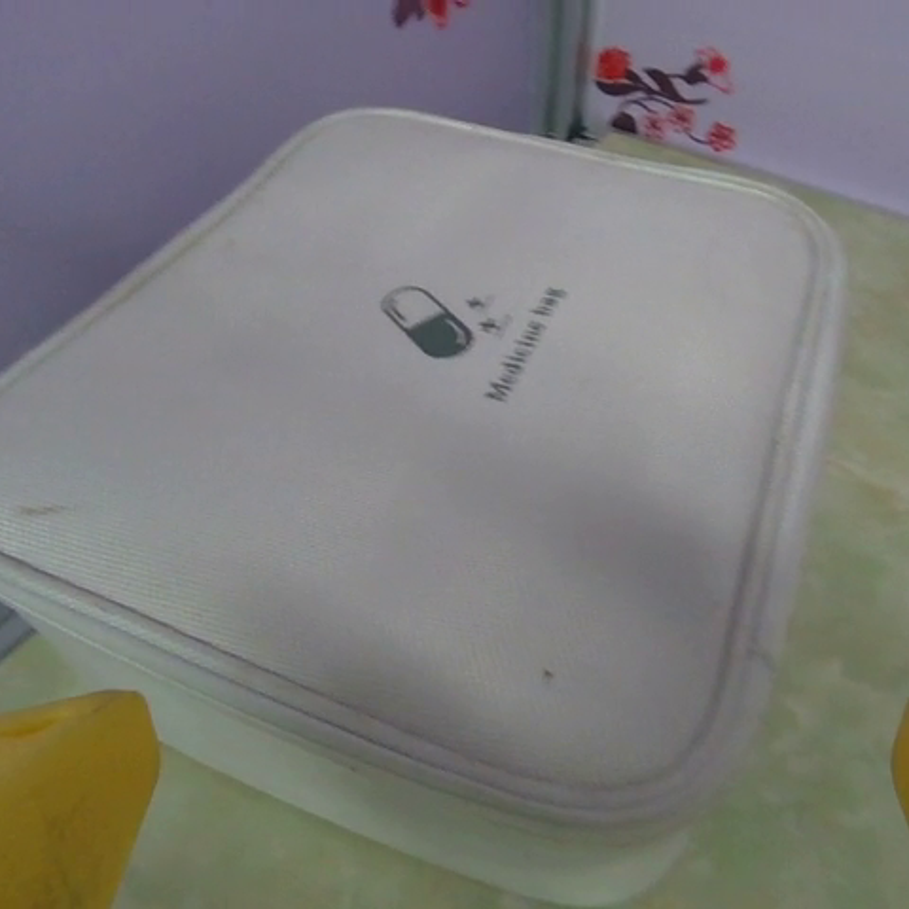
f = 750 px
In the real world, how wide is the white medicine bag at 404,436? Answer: 22.2 cm
